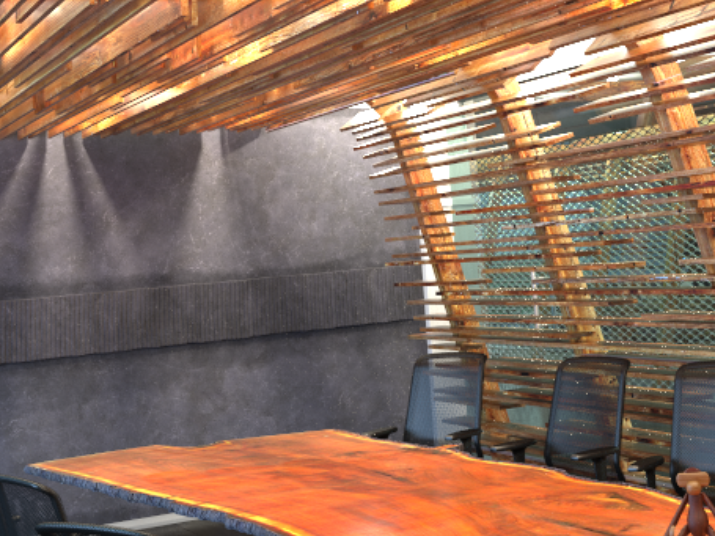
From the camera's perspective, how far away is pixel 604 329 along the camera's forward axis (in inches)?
398

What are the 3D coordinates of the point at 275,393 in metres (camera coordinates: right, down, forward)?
(-0.63, 0.96, 11.64)

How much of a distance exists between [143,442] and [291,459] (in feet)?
11.2

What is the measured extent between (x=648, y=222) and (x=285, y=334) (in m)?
3.47

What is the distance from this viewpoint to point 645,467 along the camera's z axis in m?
6.84

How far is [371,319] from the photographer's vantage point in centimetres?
1195

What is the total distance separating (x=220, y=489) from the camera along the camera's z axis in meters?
7.29

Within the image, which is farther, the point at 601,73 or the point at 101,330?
the point at 101,330

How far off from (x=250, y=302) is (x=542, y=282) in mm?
3457

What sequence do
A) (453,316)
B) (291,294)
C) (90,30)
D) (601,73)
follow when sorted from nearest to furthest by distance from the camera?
(90,30), (601,73), (453,316), (291,294)

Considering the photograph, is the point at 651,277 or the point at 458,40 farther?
the point at 651,277

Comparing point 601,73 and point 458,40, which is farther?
point 601,73

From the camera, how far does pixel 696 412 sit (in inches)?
277

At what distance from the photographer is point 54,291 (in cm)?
1097

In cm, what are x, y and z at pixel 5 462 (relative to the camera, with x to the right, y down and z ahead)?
(-252, 133, 1084)

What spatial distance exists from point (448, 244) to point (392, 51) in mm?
2636

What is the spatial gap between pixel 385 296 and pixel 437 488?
5.32 m

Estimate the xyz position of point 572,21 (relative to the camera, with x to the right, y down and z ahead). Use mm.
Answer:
(1044, -1171, 6618)

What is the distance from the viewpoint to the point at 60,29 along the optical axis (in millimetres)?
5837

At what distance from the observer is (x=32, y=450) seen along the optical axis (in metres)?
10.9

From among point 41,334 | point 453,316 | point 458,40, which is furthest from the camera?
point 41,334

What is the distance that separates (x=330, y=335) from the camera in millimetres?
11830

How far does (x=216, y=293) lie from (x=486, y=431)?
244 cm
